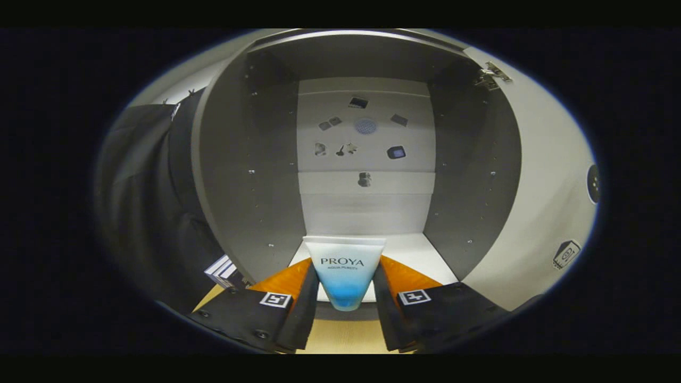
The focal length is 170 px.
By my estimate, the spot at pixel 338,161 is 43.5 cm from the camera.
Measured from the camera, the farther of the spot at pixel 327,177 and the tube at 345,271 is the spot at pixel 327,177.
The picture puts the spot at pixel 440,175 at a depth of 38.3 cm.
